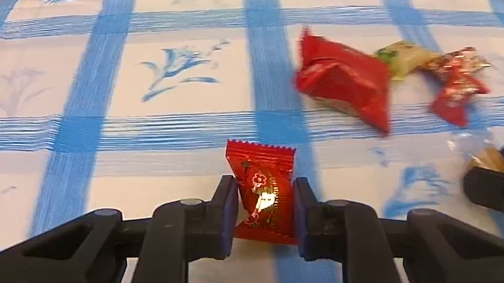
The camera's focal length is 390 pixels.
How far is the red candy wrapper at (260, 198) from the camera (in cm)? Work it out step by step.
Physical size ≈ 3.7 cm
Edges: (260, 144), (260, 240)
Size in pixels = 240 − 144 = 96 px
Depth = focal length × physical size ÷ size in pixels = 390 × 3.7 ÷ 96 = 15.0 cm
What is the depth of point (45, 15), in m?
0.28
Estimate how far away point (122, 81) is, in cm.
22.9
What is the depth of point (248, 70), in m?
0.24
